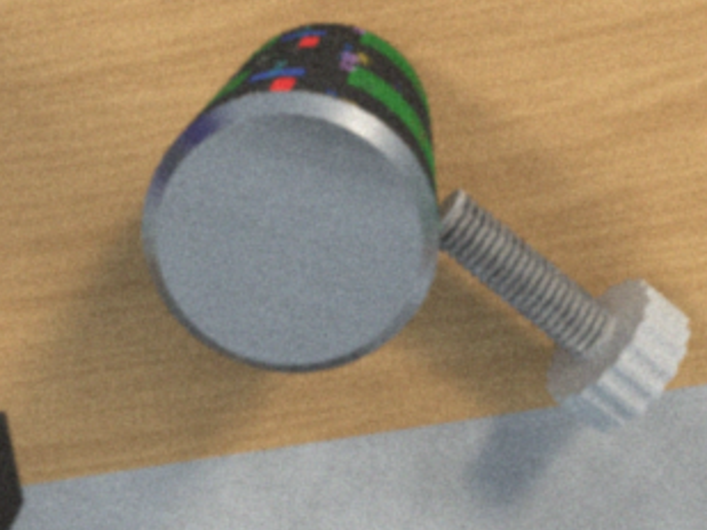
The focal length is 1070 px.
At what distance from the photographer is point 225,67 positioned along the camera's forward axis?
0.344 meters

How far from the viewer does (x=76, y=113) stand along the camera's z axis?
1.155ft

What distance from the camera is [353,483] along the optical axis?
1.296ft

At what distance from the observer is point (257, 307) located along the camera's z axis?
0.787ft

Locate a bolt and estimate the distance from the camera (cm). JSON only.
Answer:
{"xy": [596, 336], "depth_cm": 33.6}

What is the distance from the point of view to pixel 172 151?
0.231 m

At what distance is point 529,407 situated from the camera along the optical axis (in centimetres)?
38.1

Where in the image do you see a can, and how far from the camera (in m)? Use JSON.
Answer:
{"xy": [300, 204], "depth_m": 0.231}

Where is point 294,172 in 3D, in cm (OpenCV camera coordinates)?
(-1.3, -2.0, 22.9)

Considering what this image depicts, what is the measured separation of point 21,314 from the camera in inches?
14.88

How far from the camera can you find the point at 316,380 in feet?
1.251
